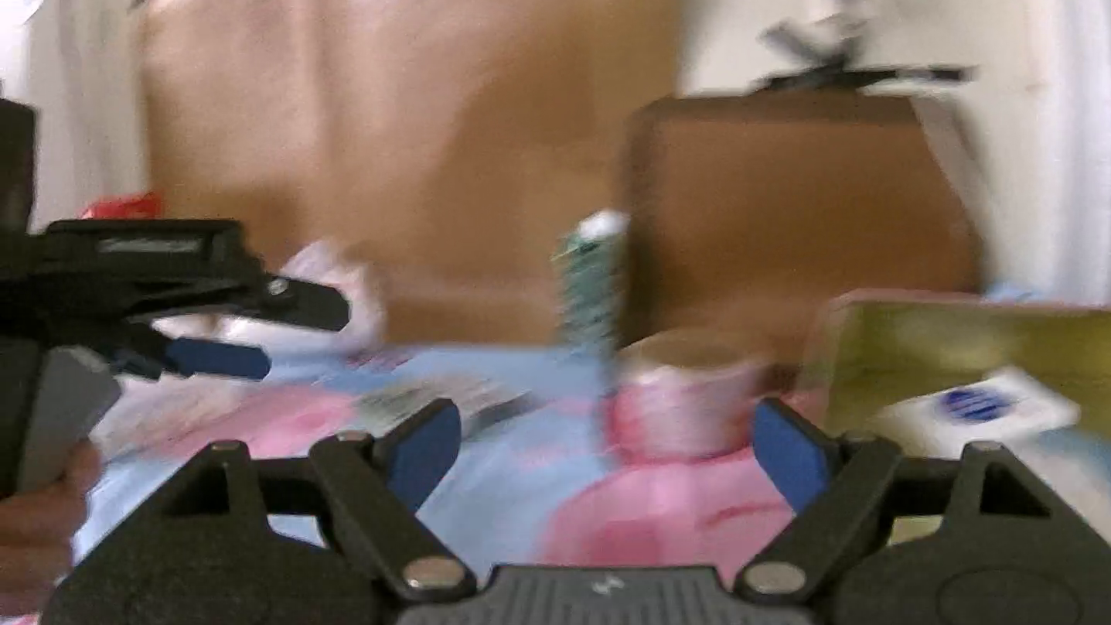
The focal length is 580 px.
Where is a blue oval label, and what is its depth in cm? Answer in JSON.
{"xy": [983, 405], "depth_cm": 29.3}
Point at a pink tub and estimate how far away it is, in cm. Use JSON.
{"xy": [685, 401], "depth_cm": 31.5}
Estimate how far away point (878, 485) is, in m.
0.07
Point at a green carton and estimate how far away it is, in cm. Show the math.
Location: (592, 278)
Endpoints: (589, 217), (589, 349)
Size in pixels = 349 - 217 = 132 px
Actual size ~ 11.6 cm
Distance = focal length * actual size / size in pixels = 580 * 11.6 / 132 = 51.0 cm
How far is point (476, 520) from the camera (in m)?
0.26
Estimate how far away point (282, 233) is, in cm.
61.9
